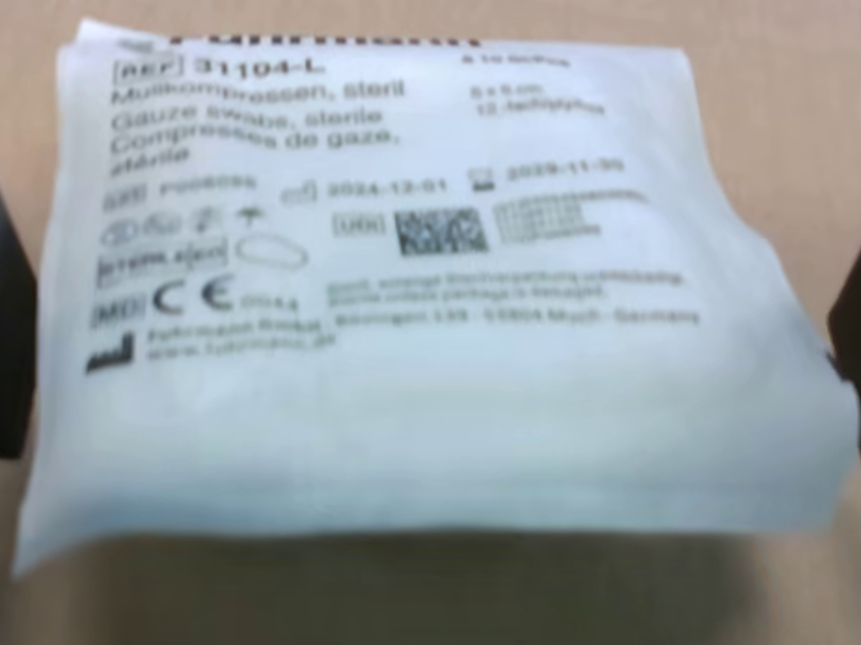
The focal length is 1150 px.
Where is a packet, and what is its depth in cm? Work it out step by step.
Position in the image: (371, 284)
Endpoints: (42, 297), (815, 332)
Apparent size = sqrt((815 - 42)**2 + (332 - 297)**2) = 774 px
Physical size ~ 7.0 cm
Depth = focal length * physical size / apparent size = 1150 * 7.0 / 774 = 10.4 cm
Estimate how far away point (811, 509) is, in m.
0.098
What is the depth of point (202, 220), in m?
0.108
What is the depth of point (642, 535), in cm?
12.5
